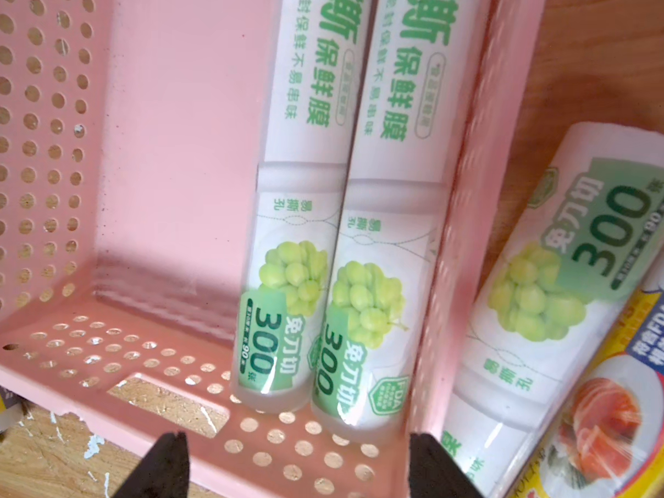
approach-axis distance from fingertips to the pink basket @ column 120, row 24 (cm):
22.2
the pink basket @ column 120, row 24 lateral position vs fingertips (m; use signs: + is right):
-0.128
